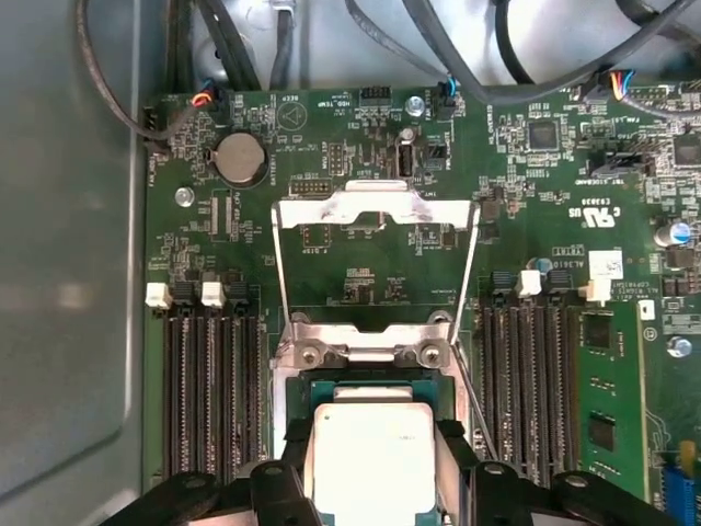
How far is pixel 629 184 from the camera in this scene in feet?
0.568

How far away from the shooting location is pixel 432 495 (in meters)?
0.153

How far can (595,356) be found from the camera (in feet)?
0.501

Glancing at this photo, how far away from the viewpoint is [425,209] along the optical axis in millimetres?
127

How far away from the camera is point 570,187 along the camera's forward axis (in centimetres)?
17.4

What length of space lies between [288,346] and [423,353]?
5.1 centimetres

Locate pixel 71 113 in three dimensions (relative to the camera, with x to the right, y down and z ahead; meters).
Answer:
(-0.087, -0.049, 0.136)

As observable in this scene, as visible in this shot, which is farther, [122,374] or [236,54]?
[236,54]

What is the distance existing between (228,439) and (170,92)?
150 mm

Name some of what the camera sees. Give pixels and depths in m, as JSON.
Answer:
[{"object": "socket", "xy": [372, 379], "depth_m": 0.160}, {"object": "chip", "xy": [372, 454], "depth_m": 0.150}]

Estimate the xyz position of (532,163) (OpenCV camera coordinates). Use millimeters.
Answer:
(75, -42, 174)

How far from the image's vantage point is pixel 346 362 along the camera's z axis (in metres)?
0.164

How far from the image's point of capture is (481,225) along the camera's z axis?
0.173 metres

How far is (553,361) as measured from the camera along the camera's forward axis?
16.5cm

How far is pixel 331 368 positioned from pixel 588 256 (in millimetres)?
111

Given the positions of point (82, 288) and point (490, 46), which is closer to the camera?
point (82, 288)

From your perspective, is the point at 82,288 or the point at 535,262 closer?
the point at 82,288

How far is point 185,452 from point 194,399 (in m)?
0.021
